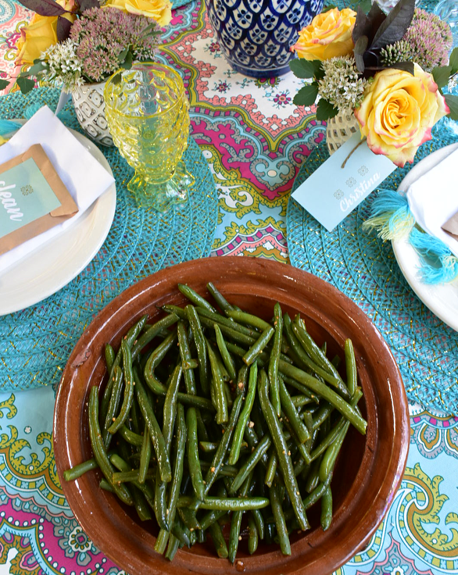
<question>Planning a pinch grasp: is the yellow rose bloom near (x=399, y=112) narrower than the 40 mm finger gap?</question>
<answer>nope</answer>
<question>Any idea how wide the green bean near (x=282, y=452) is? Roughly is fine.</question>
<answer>about 7 mm</answer>
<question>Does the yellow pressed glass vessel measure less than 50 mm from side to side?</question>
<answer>nope</answer>
